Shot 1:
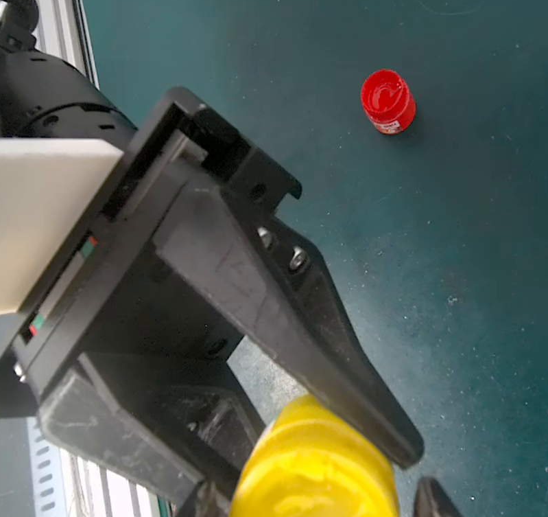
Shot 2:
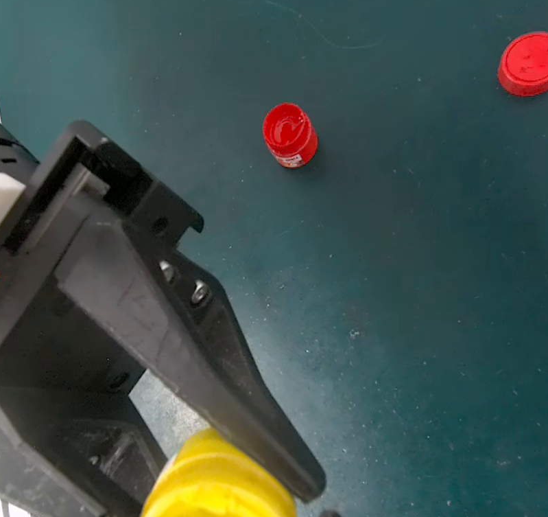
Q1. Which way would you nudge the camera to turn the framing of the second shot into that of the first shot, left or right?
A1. left

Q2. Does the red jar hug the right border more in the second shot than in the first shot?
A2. no

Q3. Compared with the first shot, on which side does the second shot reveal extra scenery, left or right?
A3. right

